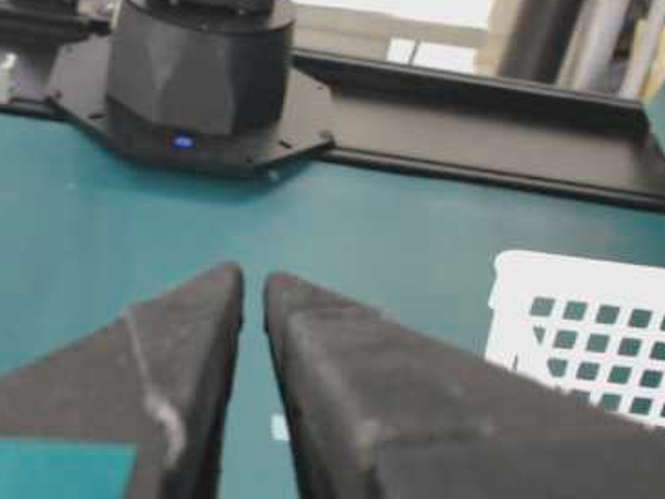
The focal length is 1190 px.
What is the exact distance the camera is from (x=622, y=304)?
544 millimetres

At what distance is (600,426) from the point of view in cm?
9.3

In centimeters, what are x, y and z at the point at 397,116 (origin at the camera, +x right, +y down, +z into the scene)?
(5.1, -10.5, 94.0)

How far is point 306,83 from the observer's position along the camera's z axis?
91.1 cm

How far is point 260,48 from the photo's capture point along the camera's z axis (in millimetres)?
796

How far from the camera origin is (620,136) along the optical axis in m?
0.99

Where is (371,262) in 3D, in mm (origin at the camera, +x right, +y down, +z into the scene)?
(24, 8, 740)

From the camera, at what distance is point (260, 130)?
82.7 cm

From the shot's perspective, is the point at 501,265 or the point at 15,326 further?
the point at 15,326

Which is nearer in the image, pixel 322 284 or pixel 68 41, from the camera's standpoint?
pixel 322 284

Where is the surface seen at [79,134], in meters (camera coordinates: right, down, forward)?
(-0.174, -0.079, 0.806)

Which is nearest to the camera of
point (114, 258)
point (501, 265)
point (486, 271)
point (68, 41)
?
point (501, 265)

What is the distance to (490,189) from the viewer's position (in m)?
0.86

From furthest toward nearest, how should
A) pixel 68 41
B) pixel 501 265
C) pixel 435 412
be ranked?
pixel 68 41
pixel 501 265
pixel 435 412

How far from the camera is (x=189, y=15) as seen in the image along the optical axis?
788 mm

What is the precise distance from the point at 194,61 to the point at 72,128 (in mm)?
102

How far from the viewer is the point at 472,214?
0.82 meters

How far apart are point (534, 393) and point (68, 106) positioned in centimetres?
73.8

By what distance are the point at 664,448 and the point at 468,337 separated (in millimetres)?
606

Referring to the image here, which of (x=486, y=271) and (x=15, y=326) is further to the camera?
(x=486, y=271)

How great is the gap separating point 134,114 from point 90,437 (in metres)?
0.74

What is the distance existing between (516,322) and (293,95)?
416 mm

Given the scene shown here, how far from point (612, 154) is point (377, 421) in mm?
895
